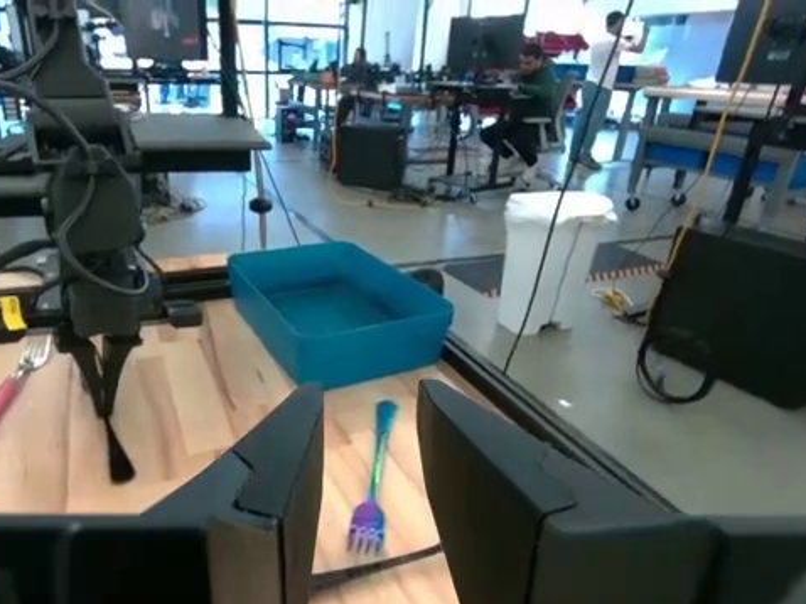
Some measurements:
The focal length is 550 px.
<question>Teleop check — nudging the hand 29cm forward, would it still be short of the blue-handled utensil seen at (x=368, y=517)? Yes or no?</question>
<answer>No</answer>
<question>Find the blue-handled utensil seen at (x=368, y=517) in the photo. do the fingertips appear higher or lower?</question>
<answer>Higher</answer>
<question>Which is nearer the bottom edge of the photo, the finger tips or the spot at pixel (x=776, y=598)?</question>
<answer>The spot at pixel (x=776, y=598)</answer>
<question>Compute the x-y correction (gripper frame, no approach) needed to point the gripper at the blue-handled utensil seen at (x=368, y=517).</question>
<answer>2.1cm right, then 22.9cm down</answer>
